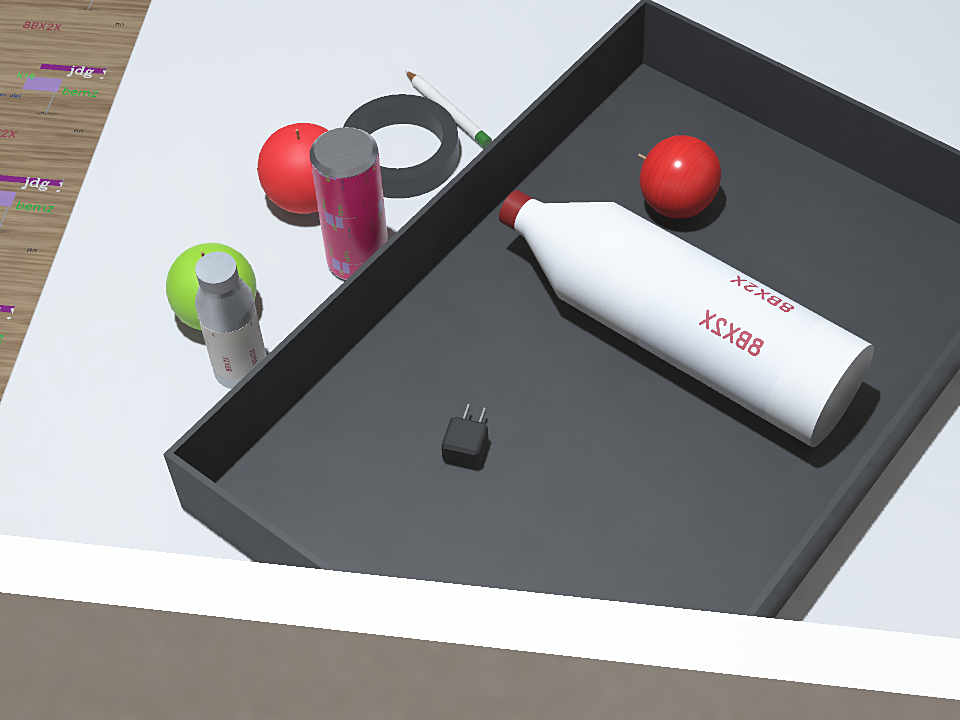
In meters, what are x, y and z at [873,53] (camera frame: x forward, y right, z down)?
(1.449, 0.362, -0.282)

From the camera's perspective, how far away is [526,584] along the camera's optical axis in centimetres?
113.4

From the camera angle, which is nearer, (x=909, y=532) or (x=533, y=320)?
(x=909, y=532)

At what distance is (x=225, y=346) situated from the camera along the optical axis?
3.928 ft

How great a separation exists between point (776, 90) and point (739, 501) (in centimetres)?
39.0

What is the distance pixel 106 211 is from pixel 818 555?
664 mm

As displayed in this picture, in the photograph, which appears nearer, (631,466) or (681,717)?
(681,717)

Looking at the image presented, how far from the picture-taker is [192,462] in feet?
3.775

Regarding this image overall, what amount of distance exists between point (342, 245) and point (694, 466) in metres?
0.331

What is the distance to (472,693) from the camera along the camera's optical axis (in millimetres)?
510

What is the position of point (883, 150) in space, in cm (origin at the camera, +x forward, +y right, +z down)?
(132.2, 33.8, -17.6)

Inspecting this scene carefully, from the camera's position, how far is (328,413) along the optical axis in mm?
1225

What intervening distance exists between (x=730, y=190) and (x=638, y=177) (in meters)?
0.080

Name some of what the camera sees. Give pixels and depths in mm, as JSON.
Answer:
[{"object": "bottle", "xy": [227, 319], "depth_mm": 1172}]

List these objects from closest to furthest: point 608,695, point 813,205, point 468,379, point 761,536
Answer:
1. point 608,695
2. point 761,536
3. point 468,379
4. point 813,205

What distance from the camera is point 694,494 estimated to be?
117.5 cm

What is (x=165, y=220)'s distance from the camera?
1.350m

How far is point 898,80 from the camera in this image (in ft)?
4.684
